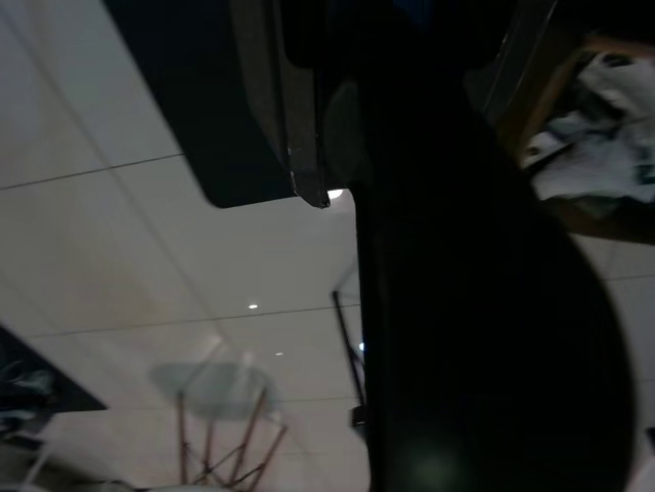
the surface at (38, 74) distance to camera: 82 cm
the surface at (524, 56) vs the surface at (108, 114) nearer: the surface at (524, 56)
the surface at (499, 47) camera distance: 6 cm
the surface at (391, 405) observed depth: 5 cm
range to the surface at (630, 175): 68 cm
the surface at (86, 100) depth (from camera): 85 cm
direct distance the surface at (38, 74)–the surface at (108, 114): 15 cm
